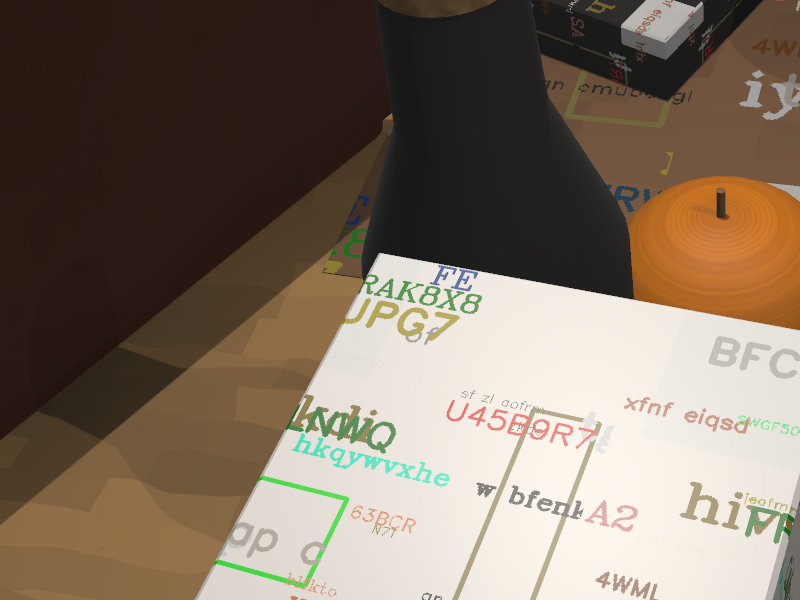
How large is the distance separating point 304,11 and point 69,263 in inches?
4.27

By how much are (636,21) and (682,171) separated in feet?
0.19

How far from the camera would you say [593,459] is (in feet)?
0.67

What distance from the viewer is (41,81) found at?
1.321ft

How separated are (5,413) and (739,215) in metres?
0.24

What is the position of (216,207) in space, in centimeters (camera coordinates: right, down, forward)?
(-6.3, -3.2, 51.6)

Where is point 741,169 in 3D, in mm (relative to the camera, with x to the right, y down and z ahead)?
(120, -46, 533)

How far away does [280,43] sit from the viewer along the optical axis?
481 millimetres

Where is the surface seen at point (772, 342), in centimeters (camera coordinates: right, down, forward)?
(5.3, 0.6, 21.3)

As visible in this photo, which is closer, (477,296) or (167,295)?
(477,296)

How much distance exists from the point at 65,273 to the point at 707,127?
23.7cm

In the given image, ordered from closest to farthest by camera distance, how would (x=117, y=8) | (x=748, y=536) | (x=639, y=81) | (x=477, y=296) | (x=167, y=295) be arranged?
(x=748, y=536)
(x=477, y=296)
(x=117, y=8)
(x=167, y=295)
(x=639, y=81)

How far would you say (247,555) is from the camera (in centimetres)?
20.4

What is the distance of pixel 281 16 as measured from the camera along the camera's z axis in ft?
1.55

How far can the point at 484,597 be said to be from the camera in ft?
0.64

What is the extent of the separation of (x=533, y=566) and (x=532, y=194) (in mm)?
121

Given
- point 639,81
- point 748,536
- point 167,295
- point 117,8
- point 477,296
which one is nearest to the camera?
point 748,536

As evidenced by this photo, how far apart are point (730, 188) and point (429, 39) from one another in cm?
18.8

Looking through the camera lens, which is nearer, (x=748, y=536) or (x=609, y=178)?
(x=748, y=536)

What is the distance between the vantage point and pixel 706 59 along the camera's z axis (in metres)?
0.57

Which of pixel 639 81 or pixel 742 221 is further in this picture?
pixel 639 81

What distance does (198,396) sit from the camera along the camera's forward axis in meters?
0.51

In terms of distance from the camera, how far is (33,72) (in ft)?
1.30
